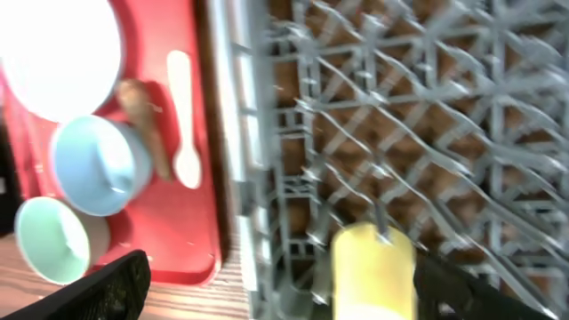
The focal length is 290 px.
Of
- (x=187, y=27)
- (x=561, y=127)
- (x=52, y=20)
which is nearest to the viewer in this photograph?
(x=561, y=127)

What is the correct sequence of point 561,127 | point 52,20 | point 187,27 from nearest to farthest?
point 561,127, point 187,27, point 52,20

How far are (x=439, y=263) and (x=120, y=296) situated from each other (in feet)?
0.296

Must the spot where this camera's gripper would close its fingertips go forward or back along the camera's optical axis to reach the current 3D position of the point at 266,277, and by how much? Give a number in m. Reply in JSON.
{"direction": "forward", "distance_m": 0.170}

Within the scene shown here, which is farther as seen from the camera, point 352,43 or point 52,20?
point 52,20

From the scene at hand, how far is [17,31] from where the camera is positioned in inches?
14.62

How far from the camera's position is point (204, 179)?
34.7 centimetres

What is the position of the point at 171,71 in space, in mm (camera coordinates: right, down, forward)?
(-129, -102, 334)

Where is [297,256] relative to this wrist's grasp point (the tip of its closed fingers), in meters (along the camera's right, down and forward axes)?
(0.018, 0.075, 0.230)

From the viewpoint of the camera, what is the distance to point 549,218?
0.852ft

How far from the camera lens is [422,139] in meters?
0.279

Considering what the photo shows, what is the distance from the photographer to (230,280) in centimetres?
36.6

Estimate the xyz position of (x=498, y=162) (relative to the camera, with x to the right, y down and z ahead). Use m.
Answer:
(0.197, 0.003, 0.260)

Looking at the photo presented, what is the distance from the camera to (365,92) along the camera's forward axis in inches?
10.96

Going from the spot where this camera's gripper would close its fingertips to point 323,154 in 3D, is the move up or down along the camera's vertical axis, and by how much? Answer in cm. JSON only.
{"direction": "up", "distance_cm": 4.0}

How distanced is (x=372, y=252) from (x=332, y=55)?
0.187 m

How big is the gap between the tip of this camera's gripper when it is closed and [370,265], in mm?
172

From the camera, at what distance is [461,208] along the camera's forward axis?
280 millimetres

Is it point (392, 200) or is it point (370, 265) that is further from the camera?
point (392, 200)

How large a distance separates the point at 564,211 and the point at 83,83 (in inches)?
21.20

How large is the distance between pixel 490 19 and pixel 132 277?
30.9cm

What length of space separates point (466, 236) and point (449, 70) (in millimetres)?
161

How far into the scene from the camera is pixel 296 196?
32.0 centimetres

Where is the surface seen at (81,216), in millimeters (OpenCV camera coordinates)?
(-251, 72, 358)

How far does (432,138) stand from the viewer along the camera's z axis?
27.8 cm

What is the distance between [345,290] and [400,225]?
0.338 ft
